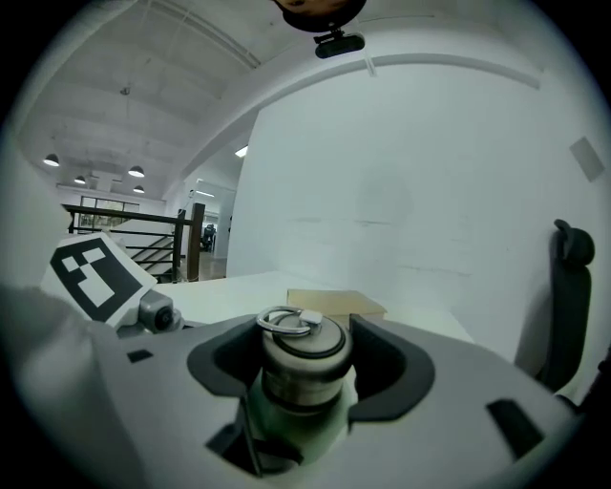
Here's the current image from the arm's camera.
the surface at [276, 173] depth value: 83.0 centimeters
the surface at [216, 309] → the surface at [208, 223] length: 466.0 centimeters
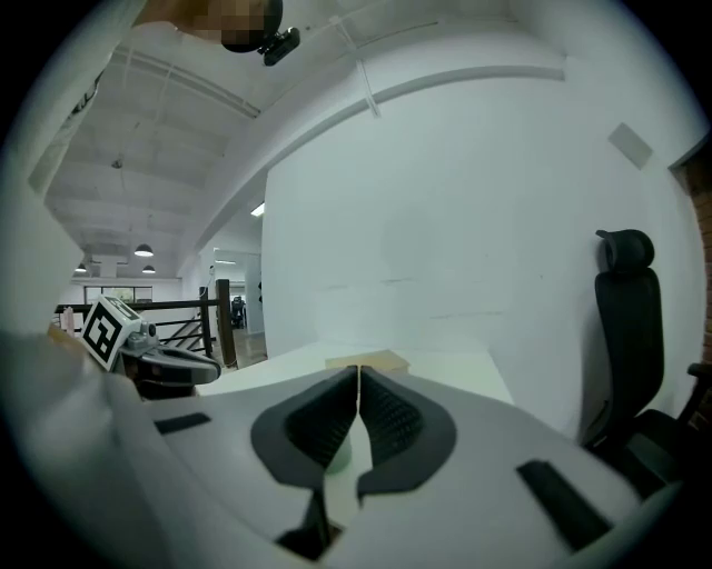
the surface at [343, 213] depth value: 81.1 centimeters
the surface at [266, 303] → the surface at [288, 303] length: 27.7 centimeters
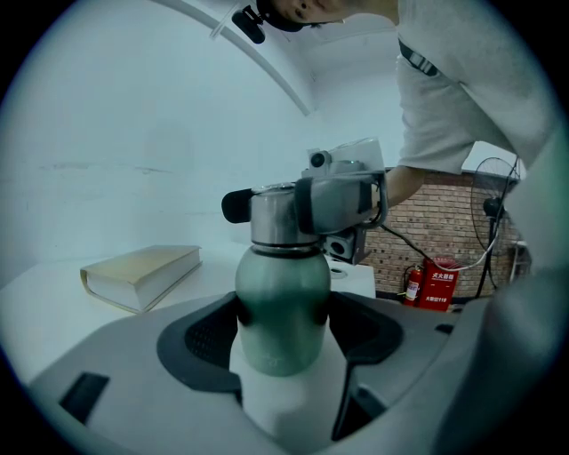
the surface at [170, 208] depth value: 40.3 centimeters
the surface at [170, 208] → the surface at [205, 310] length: 52.7 centimeters
